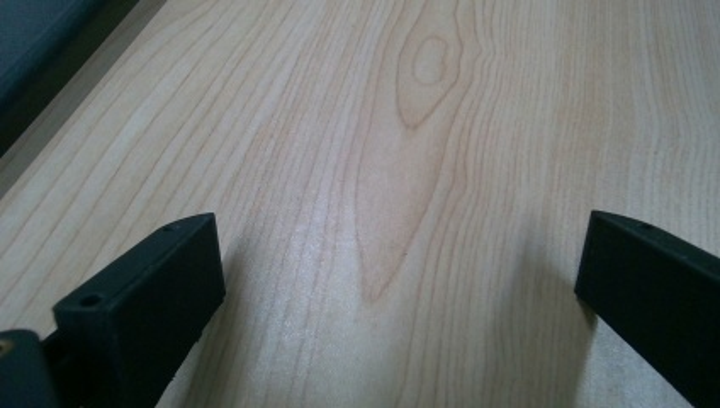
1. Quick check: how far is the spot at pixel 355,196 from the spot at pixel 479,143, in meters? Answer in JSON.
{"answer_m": 0.062}
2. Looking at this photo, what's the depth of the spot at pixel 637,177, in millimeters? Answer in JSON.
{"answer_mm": 159}
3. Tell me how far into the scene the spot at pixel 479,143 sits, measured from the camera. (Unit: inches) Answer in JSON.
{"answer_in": 6.5}
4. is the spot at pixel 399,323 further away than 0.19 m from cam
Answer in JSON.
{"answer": false}
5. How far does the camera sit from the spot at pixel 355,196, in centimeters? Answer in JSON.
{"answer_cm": 15.4}
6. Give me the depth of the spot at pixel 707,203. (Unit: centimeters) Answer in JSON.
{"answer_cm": 15.4}
